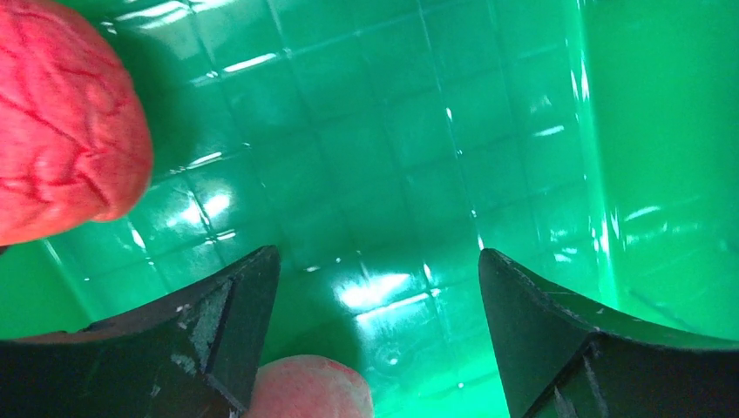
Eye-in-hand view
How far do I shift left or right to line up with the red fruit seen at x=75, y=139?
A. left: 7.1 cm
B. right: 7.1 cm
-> A
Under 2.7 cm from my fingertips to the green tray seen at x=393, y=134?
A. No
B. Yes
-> A
